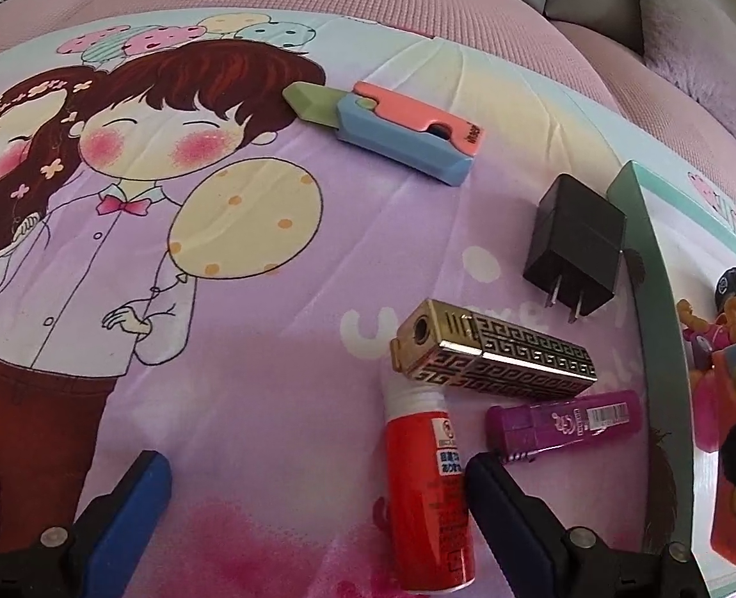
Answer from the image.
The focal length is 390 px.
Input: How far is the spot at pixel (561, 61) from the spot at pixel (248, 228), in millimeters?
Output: Estimated: 457 millimeters.
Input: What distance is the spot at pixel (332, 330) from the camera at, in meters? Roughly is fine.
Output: Estimated at 0.13 meters.
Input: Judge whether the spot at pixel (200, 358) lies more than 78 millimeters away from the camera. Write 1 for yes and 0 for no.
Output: 1
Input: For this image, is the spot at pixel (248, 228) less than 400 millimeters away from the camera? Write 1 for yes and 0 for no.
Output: 1
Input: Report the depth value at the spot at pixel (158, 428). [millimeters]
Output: 104 millimeters from the camera.
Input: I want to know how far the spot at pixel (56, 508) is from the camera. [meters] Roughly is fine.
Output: Maybe 0.08 meters.
